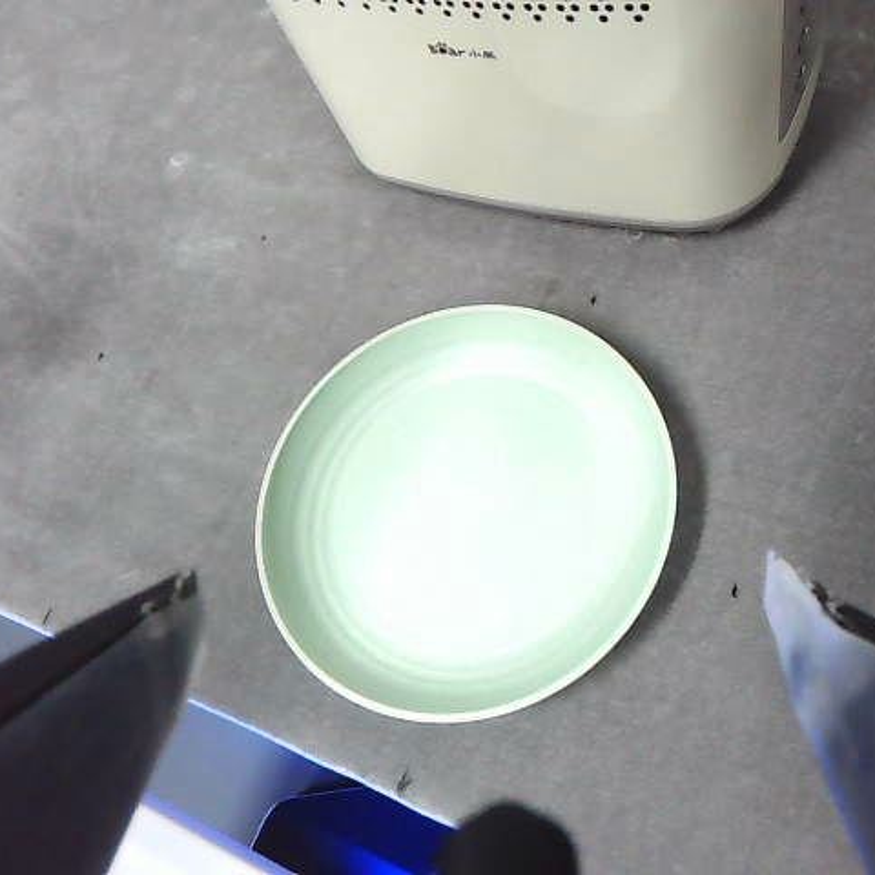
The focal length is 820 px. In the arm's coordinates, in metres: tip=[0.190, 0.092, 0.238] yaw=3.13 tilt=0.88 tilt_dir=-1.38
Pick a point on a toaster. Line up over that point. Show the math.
Toaster: at (655, 113)
Spot straight below the gripper: (621, 761)
Gap right in the image: about 0.038 m
Gap up in the image: about 0.238 m
Image right, in the arm's axes = (cos(yaw), sin(yaw)) = (cos(3.13), sin(3.13)) = (-1.000, 0.012)
Image up, in the arm's axes = (-sin(yaw), cos(yaw)) = (-0.012, -1.000)
Move = gap right * image right + gap up * image up = 0.038 * (-1.000, 0.012) + 0.238 * (-0.012, -1.000) = (-0.041, -0.238) m
Target = tip + move = (0.190, 0.092) + (-0.041, -0.238) = (0.149, -0.146) m
Length of the move = sqrt((-0.041)^2 + (-0.238)^2) = 0.242 m
Lined up before moving (within 0.02 m)? 0.242 >= 0.02, so no
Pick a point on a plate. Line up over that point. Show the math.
Plate: at (469, 491)
Spot straight below the gripper: (621, 761)
Gap right in the image: about -0.064 m
Gap up in the image: about 0.120 m
Image right, in the arm's axes = (cos(yaw), sin(yaw)) = (cos(3.13), sin(3.13)) = (-1.000, 0.012)
Image up, in the arm's axes = (-sin(yaw), cos(yaw)) = (-0.012, -1.000)
Move = gap right * image right + gap up * image up = -0.064 * (-1.000, 0.012) + 0.120 * (-0.012, -1.000) = (0.063, -0.121) m
Target = tip + move = (0.190, 0.092) + (0.063, -0.121) = (0.253, -0.029) m
Length of the move = sqrt(0.063^2 + (-0.121)^2) = 0.136 m
Lined up before moving (within 0.02 m)? 0.136 >= 0.02, so no
